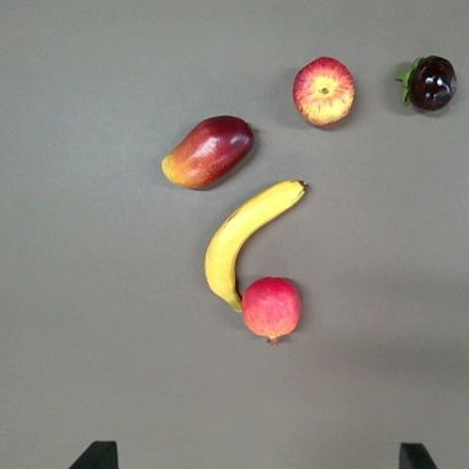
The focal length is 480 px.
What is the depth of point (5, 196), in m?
0.651
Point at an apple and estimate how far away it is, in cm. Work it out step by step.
Pixel: (324, 85)
Edges: (297, 108), (351, 75)
Size in pixels = √((351 - 297)² + (108 - 75)²) = 63 px
Actual size ≈ 7.3 cm
Depth = focal length · actual size / size in pixels = 480 · 7.3 / 63 = 55.6 cm
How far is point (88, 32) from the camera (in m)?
0.610
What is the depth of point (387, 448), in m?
0.686
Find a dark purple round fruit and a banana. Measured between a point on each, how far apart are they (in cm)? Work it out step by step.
Dark purple round fruit: at (433, 78), depth ≈ 55.1 cm
Banana: at (275, 201), depth ≈ 60.1 cm
Difference in the image plane ≈ 23.0 cm
Depth difference = 60.1 - 55.1 = 5.0 cm
Distance = √(difference in the image plane² + depth difference²) = √(23.0² + 5.0²) = 23.5 cm
